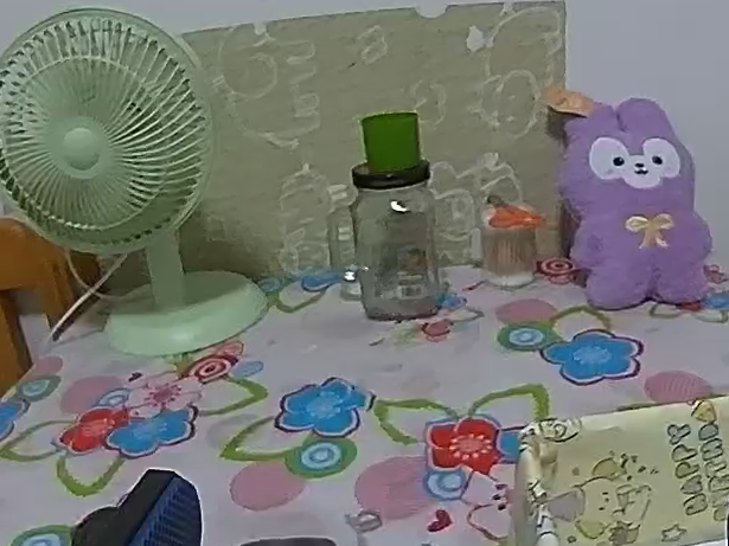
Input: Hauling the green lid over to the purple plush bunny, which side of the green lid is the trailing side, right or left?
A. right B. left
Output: B. left
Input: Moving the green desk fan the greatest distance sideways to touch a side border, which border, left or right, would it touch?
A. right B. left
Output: A. right
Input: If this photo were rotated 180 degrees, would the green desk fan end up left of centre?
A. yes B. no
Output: B. no
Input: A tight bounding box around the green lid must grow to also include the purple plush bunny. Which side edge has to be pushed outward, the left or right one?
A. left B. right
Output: B. right
